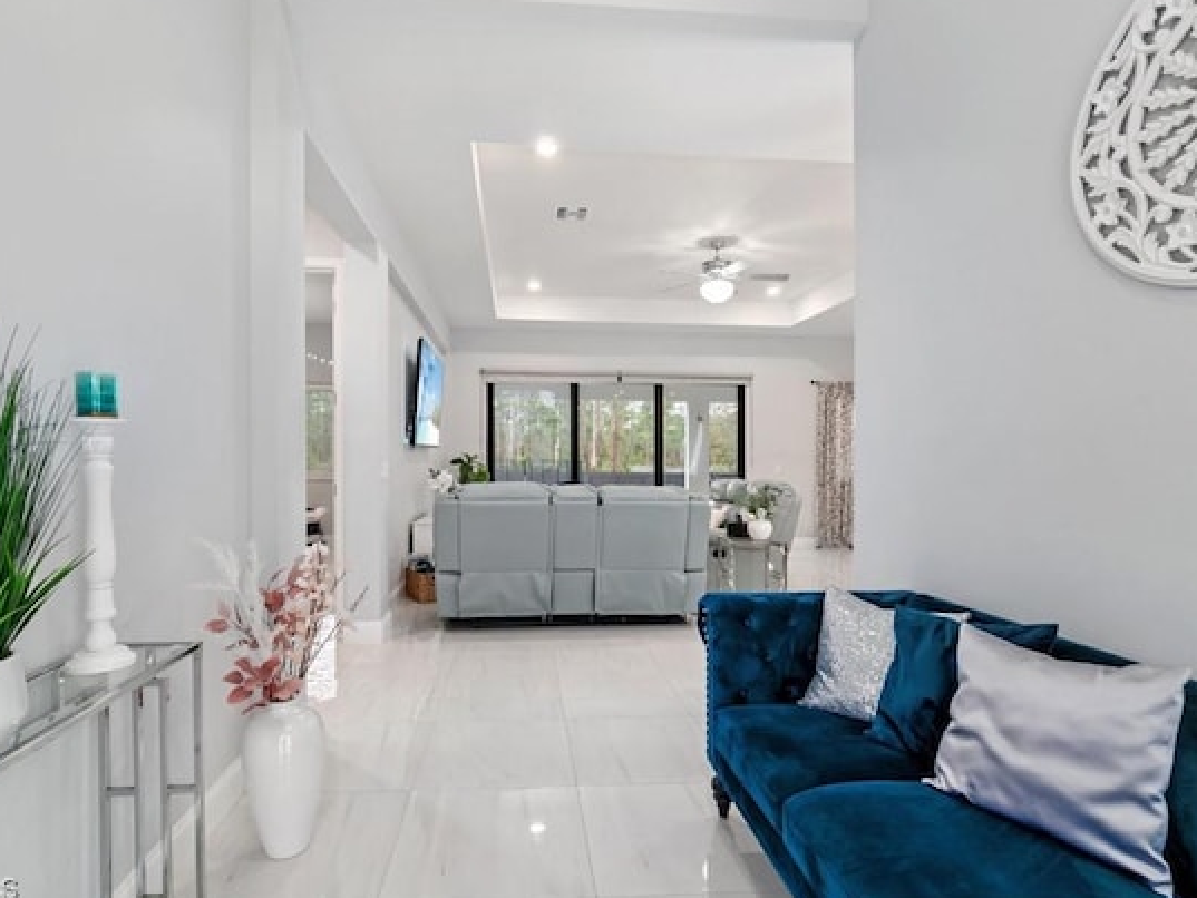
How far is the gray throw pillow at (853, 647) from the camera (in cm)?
196.9
